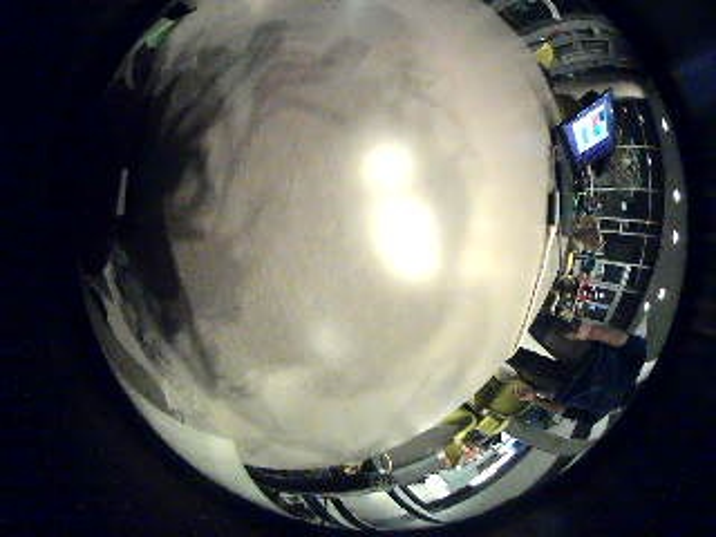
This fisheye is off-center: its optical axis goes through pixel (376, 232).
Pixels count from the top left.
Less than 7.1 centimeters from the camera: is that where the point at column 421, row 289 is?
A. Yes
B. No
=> B
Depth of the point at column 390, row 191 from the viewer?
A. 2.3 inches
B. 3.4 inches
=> B
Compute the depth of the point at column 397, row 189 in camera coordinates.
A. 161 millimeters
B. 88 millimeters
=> B
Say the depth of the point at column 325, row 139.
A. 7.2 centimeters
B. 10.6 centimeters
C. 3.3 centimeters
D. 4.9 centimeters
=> A
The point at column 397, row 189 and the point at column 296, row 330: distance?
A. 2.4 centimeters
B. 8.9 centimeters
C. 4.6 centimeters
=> B
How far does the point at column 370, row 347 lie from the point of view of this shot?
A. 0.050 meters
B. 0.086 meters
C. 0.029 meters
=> B
